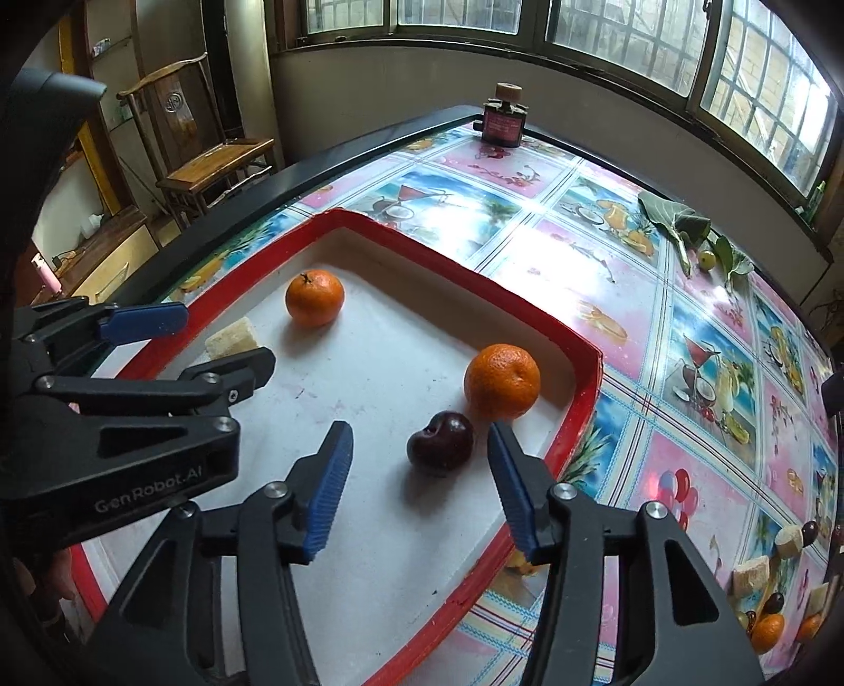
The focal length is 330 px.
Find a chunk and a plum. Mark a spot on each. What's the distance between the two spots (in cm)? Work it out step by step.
Chunk: pixel (232, 338), depth ≈ 15.3 cm
Plum: pixel (441, 444), depth ≈ 13.3 cm
Difference across the image ≈ 11.8 cm
Depth difference = 15.3 - 13.3 = 2.0 cm
Total distance = √(difference across the image² + depth difference²) = √(11.8² + 2.0²) = 12.0 cm
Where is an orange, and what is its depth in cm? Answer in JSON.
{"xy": [502, 381], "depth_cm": 13.8}
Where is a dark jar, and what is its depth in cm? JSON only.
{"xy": [504, 122], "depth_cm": 34.4}
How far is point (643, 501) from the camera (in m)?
0.135
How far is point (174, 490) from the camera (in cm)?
6.2
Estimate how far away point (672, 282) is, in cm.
23.9
